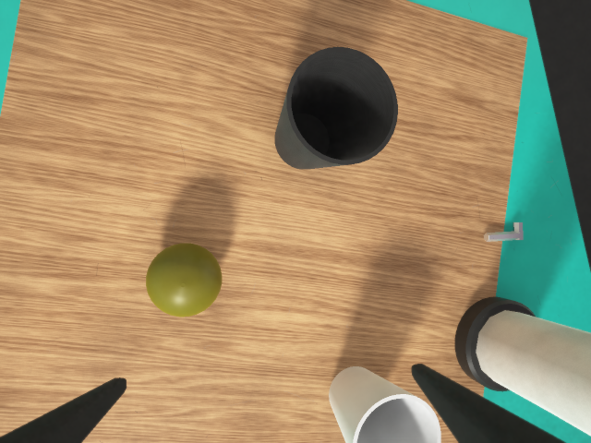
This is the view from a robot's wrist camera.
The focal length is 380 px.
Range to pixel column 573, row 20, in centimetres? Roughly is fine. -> 156
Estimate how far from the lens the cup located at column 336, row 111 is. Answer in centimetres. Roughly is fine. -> 32
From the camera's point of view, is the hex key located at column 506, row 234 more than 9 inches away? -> Yes.
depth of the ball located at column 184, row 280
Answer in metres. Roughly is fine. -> 0.27
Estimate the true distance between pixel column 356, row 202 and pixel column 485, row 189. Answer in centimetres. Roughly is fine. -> 14
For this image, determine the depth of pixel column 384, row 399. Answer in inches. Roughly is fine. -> 11
